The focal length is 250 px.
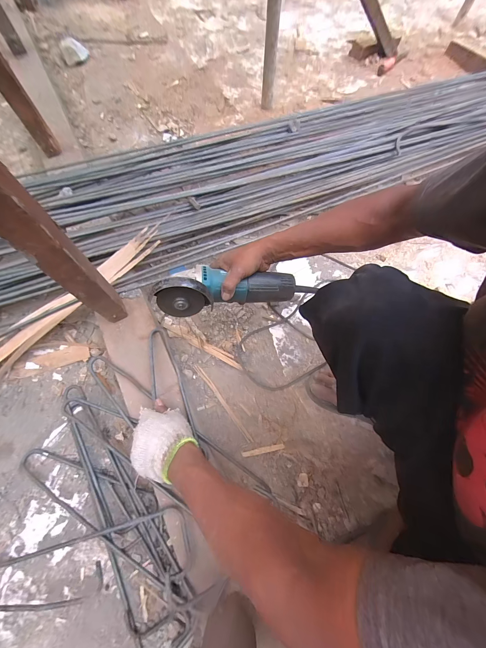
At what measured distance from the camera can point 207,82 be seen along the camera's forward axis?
41.26 inches

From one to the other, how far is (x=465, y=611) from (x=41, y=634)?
0.647 m

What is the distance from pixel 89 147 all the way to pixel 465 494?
4.055ft

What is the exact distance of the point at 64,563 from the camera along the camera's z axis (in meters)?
0.456

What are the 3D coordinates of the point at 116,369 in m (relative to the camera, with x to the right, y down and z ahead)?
(-0.266, 0.095, 0.529)

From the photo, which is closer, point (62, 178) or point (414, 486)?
point (414, 486)

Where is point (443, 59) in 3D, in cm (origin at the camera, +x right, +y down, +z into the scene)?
(84.0, -110.9, 105.9)

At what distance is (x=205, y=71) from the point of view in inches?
42.07

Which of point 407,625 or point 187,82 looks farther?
point 187,82

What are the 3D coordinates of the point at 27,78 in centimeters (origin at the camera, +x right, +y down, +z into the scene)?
(-76.4, -86.9, 89.4)

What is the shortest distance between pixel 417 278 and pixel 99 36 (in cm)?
171.4

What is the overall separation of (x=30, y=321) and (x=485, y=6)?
2.278 metres

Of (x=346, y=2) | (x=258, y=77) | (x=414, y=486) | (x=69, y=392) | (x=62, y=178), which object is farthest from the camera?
(x=346, y=2)

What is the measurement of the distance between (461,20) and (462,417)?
6.179ft

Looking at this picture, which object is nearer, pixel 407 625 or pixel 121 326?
pixel 407 625

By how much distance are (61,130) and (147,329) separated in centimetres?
77.4

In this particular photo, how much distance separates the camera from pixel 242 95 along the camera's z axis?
100.4 centimetres

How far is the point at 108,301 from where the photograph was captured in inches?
19.71

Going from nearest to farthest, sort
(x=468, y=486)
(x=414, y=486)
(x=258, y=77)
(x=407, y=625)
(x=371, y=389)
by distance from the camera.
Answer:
(x=407, y=625) → (x=468, y=486) → (x=371, y=389) → (x=414, y=486) → (x=258, y=77)

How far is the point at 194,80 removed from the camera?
41.06 inches

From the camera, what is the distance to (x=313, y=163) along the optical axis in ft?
2.404

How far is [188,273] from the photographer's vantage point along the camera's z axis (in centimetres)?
45.8

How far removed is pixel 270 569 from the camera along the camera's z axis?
21.7 cm
